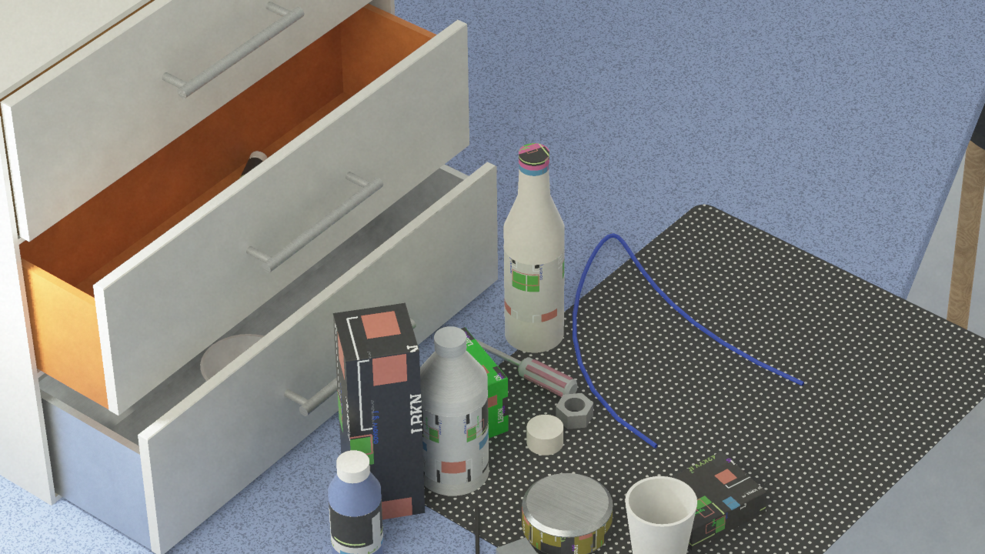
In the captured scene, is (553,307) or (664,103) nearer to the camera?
(553,307)

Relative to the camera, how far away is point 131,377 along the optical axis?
2685 mm

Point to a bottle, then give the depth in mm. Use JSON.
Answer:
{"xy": [534, 258], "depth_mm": 2924}

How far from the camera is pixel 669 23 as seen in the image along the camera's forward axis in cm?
344.3

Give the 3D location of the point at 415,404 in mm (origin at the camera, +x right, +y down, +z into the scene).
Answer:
(-71, 117, 2736)

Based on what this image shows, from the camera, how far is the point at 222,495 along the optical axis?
2.82 meters

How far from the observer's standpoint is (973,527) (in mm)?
3745

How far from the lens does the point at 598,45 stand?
134.27 inches

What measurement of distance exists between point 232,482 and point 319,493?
86mm

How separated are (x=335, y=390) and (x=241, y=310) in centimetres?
12.7

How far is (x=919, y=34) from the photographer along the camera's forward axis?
3421 mm

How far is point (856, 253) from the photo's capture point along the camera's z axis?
3.12 m

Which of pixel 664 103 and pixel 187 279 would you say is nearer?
pixel 187 279

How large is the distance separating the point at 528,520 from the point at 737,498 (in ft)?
0.65

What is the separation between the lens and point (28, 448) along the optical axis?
2814mm

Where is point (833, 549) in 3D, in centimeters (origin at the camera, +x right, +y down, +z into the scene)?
(42.5, 34.0, 371.8)

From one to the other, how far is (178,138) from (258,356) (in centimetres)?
24.3

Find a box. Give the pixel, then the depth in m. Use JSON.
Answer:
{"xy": [721, 498], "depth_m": 2.800}
